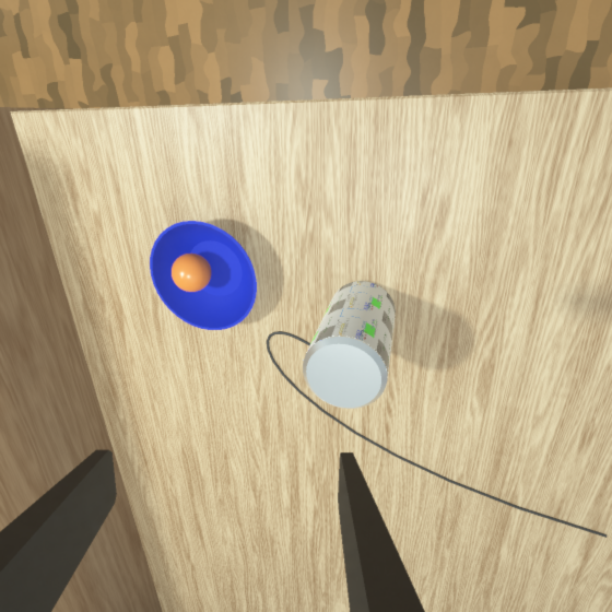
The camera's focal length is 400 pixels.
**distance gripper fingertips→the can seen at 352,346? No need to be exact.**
18 centimetres

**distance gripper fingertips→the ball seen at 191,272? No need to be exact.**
30 centimetres

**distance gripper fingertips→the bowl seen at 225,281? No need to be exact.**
33 centimetres

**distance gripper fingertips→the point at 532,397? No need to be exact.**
39 centimetres

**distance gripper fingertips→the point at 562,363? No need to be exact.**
38 centimetres

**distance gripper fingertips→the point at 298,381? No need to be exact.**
36 centimetres

